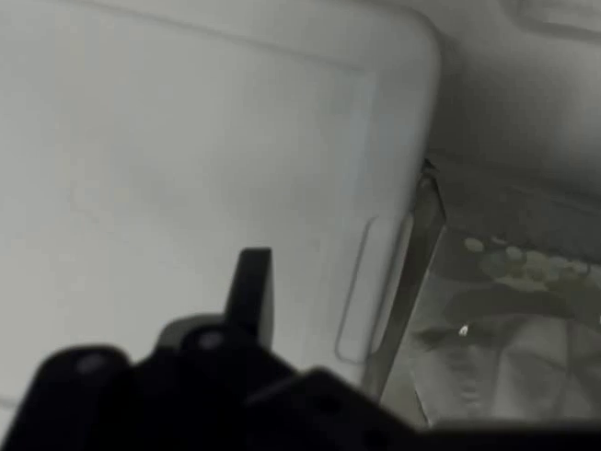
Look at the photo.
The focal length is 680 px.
Order the spot at (541, 109) and the spot at (226, 268) by distance to the camera: which is closest? Answer in a sentence. The nearer to the camera, of the spot at (541, 109) and the spot at (226, 268), is the spot at (226, 268).
Order the spot at (501, 148) and the spot at (199, 248) by distance to the camera: which is closest? Answer in a sentence. The nearer to the camera, of the spot at (501, 148) and the spot at (199, 248), is the spot at (199, 248).
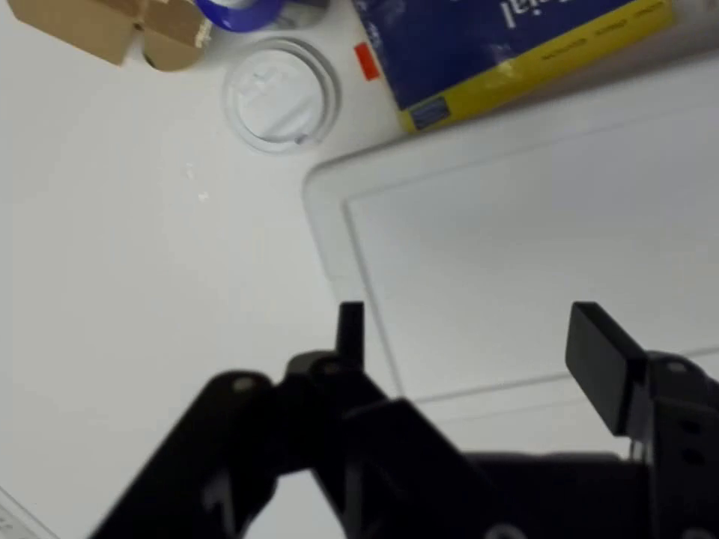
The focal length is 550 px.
Order the spot at (585, 242) and the spot at (76, 327) by distance to the camera: which is closest? Answer in a sentence. The nearer to the camera, of the spot at (585, 242) and the spot at (76, 327), is the spot at (585, 242).
Order the spot at (593, 239) and the spot at (203, 412) by distance to the camera: which is closest? Answer in a sentence. The nearer to the camera, of the spot at (593, 239) and the spot at (203, 412), is the spot at (203, 412).
